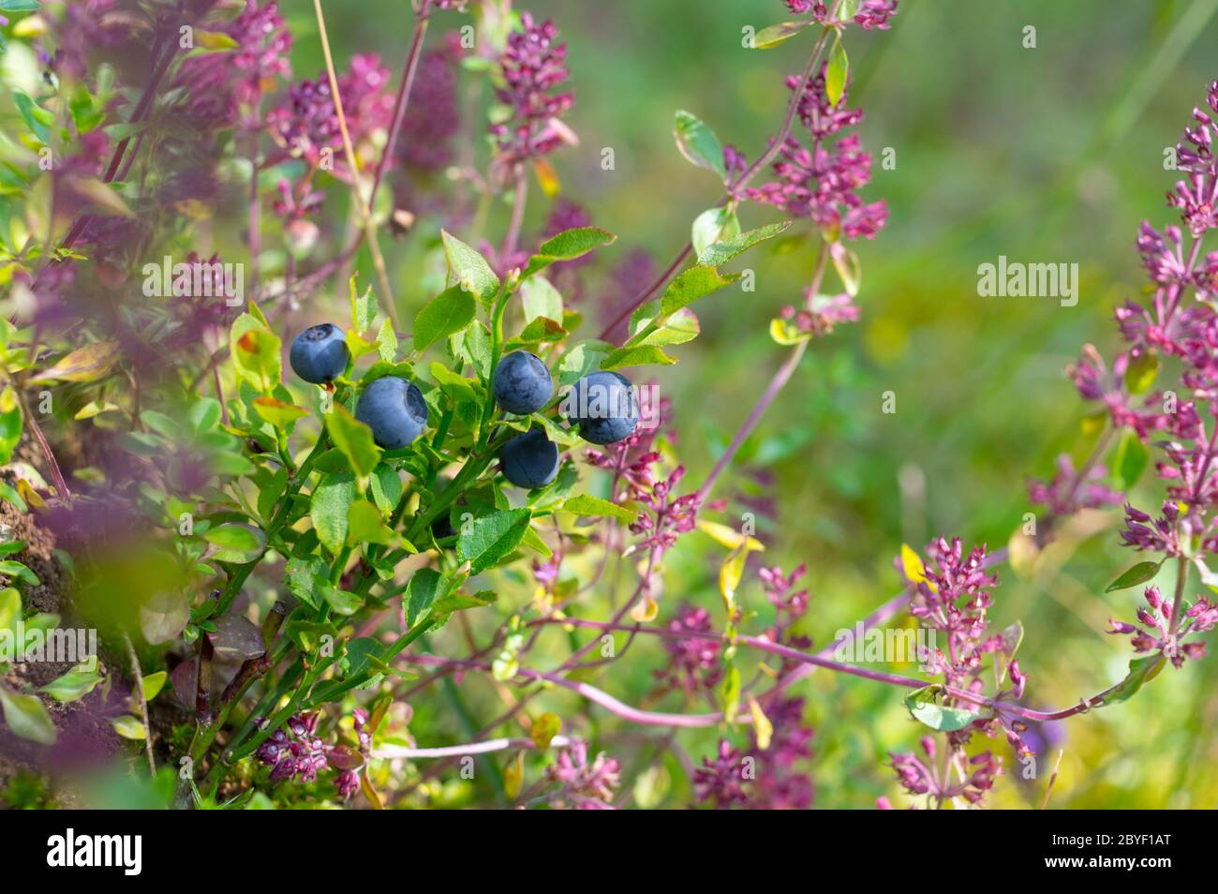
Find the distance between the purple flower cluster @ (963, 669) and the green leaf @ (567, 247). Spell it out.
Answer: Sixty-five millimetres
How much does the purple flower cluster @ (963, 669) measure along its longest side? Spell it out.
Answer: Thirty millimetres
